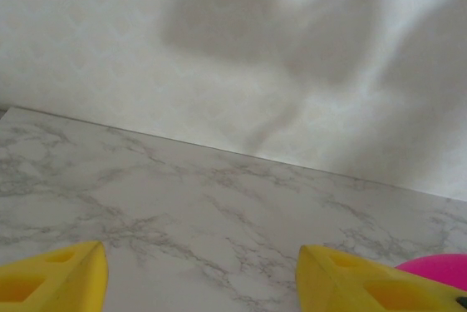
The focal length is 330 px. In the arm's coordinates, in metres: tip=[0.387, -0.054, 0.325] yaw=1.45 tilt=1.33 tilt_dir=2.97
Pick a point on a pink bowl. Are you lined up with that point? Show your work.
Pink bowl: pixel (447, 268)
Spot straight below the gripper: below the image
Offset right in the image ~ 0.158 m
Offset up in the image ~ 0.046 m
Image right, in the arm's axes = (cos(yaw), sin(yaw)) = (cos(1.45), sin(1.45)) = (0.121, 0.993)
Image up, in the arm's axes = (-sin(yaw), cos(yaw)) = (-0.993, 0.121)
Move = offset right * image right + offset up * image up = 0.158 * (0.121, 0.993) + 0.046 * (-0.993, 0.121) = (-0.027, 0.162) m
New position = tip + move = (0.387, -0.054) + (-0.027, 0.162) = (0.360, 0.108) m
Distance to move = sqrt((-0.027)**2 + 0.162**2) = 0.164 m
Lined up (within 0.02 m)? 0.164 >= 0.02, so no
